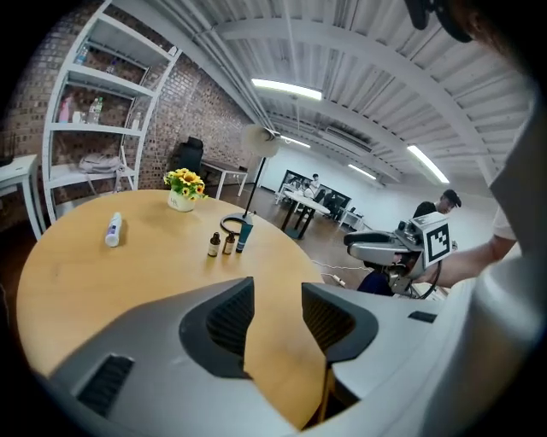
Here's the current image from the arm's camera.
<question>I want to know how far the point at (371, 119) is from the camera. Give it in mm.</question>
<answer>2060 millimeters</answer>
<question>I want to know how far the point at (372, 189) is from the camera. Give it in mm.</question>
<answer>4858 millimeters</answer>
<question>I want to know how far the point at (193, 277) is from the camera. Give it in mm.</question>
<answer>273 millimeters</answer>
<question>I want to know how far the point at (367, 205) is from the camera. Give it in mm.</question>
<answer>5040 millimeters</answer>
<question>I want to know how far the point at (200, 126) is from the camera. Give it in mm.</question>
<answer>2089 millimeters</answer>
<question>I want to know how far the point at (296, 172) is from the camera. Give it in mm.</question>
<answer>5428 millimeters</answer>
